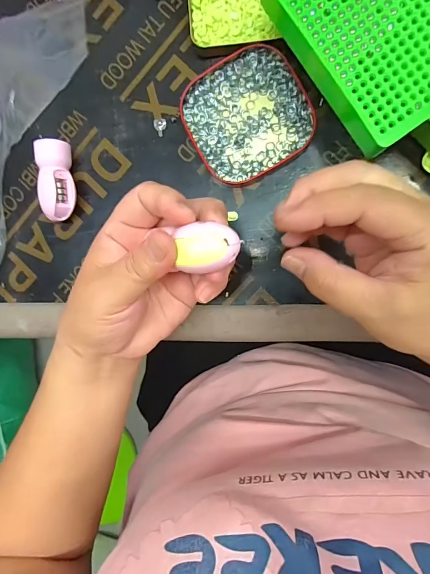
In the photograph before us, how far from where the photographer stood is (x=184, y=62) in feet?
1.031

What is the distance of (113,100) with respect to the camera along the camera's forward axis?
0.325m

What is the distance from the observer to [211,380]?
0.382 m

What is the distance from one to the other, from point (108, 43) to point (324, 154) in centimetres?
22.0

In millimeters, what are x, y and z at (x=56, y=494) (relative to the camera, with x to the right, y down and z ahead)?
(-120, 156, 267)

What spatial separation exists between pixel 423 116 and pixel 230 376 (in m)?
0.279

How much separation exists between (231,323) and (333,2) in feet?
0.830

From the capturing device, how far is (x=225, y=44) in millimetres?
305

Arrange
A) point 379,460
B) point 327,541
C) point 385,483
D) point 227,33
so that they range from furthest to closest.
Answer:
point 227,33 → point 379,460 → point 385,483 → point 327,541

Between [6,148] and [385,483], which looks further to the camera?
[6,148]

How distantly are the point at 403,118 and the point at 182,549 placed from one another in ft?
1.005

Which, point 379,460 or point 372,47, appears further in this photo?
point 372,47

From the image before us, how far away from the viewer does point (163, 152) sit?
0.321 metres

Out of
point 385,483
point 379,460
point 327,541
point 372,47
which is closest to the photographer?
point 327,541

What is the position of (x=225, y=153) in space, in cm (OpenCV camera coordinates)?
(0.9, -11.7, 31.0)

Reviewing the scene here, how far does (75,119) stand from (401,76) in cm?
27.5

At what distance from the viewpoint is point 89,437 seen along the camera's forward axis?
277 mm

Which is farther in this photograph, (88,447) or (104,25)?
(104,25)

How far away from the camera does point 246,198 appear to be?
315 mm

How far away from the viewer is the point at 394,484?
0.632ft

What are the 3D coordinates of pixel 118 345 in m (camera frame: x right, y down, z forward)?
(-0.065, 0.040, 0.239)

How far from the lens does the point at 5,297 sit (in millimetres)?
344

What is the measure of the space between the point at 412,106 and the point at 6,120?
1.122ft
